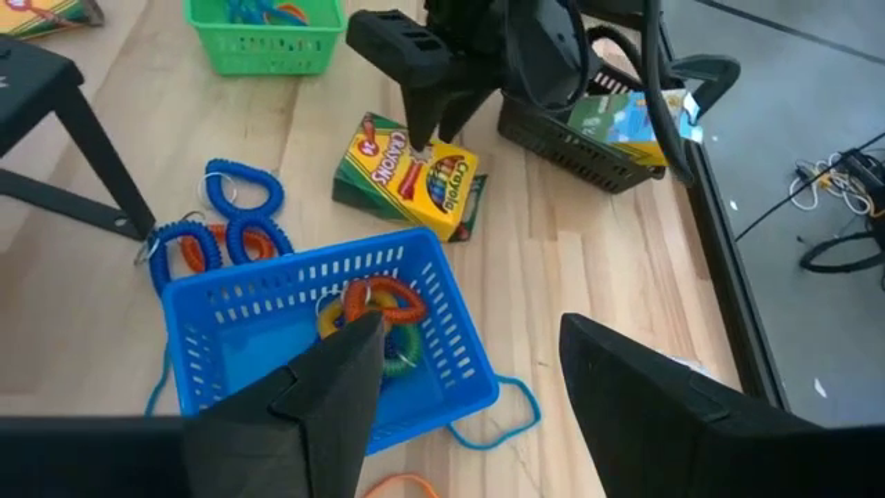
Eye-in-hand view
Input: Moving the blue coil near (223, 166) the least distance sideways to touch a side border, which border, right or left, would it touch?
Output: Left.
Input: Is a rightward sweep from the image centre the one that risks meeting the blue coil?
Output: No.
